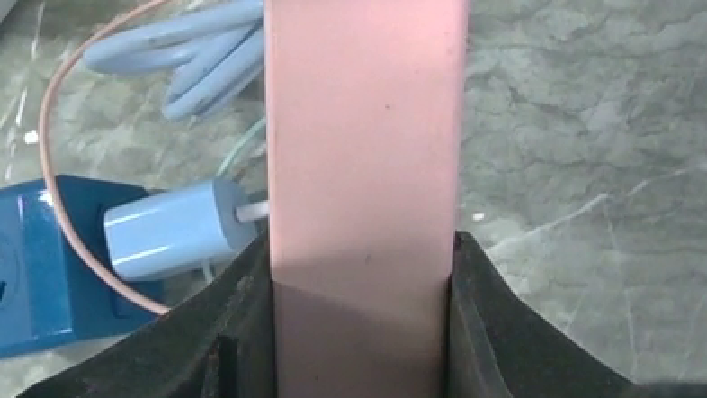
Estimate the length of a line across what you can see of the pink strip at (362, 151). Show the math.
True span: about 2.6 cm
Opposite edges: (270, 151), (457, 151)
Span in the image = 457 - 270 = 187 px
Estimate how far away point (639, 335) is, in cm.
27.2
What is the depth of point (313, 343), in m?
0.119
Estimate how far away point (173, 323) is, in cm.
9.6
